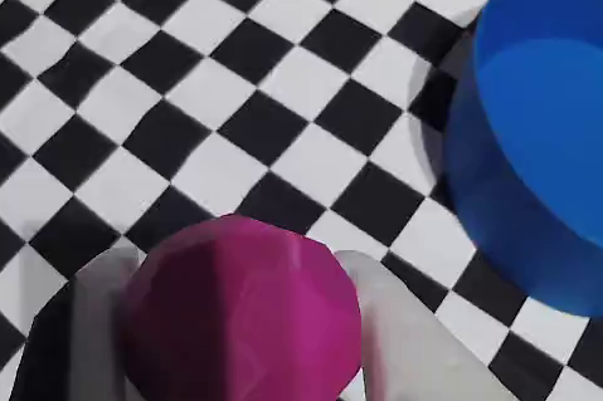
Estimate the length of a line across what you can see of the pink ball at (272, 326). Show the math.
True size ≈ 3.4 cm
Edge pixels: (123, 345), (359, 315)
Size in the image = sqrt((359 - 123)^2 + (345 - 315)^2) = 238 px
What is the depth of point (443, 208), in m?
0.189
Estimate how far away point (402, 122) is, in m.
0.202
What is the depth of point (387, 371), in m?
0.084
